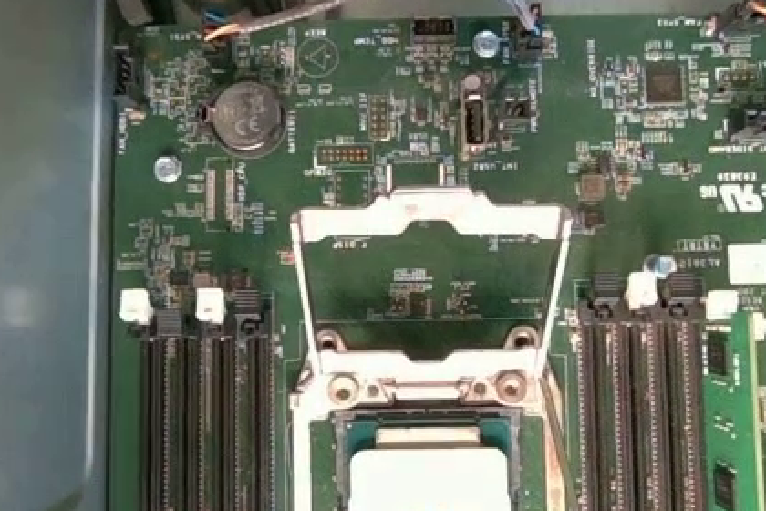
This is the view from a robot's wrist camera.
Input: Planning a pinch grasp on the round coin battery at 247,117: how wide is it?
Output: 2.1cm
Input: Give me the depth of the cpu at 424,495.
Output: 19.4cm
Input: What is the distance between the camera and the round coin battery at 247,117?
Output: 20.6cm
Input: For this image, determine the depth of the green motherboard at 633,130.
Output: 21.1cm
